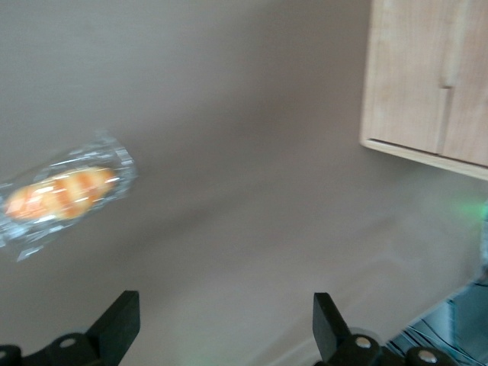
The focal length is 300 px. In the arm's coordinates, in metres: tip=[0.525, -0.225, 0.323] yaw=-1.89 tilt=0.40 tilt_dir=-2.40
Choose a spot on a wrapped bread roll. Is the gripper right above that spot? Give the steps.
Wrapped bread roll: at (60, 194)
Going straight down, the gripper lands at: (162, 152)
Offset right in the picture ≈ -0.141 m
Offset up in the picture ≈ -0.042 m
Picture right, in the arm's axes = (cos(yaw), sin(yaw)) = (cos(-1.89), sin(-1.89)) = (-0.314, -0.949)
Picture up, in the arm's axes = (-sin(yaw), cos(yaw)) = (0.949, -0.314)
Move = offset right × picture right + offset up × picture up = -0.141 × (-0.314, -0.949) + (-0.042) × (0.949, -0.314) = (0.004, 0.147) m
New position = tip + move = (0.525, -0.225) + (0.004, 0.147) = (0.529, -0.078) m
Distance to move = √(0.004² + 0.147²) = 0.147 m
Lined up (within 0.02 m)? 0.147 ≥ 0.02, so no
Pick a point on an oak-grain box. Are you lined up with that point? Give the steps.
Oak-grain box: at (427, 76)
Going straight down, the gripper lands at: (162, 152)
Offset right in the picture ≈ 0.379 m
Offset up in the picture ≈ 0.105 m
Picture right, in the arm's axes = (cos(yaw), sin(yaw)) = (cos(-1.89), sin(-1.89)) = (-0.314, -0.949)
Picture up, in the arm's axes = (-sin(yaw), cos(yaw)) = (0.949, -0.314)
Move = offset right × picture right + offset up × picture up = 0.379 × (-0.314, -0.949) + 0.105 × (0.949, -0.314) = (-0.019, -0.393) m
New position = tip + move = (0.525, -0.225) + (-0.019, -0.393) = (0.506, -0.618) m
Distance to move = √((-0.019)² + (-0.393)²) = 0.393 m
Lined up (within 0.02 m)? 0.393 ≥ 0.02, so no
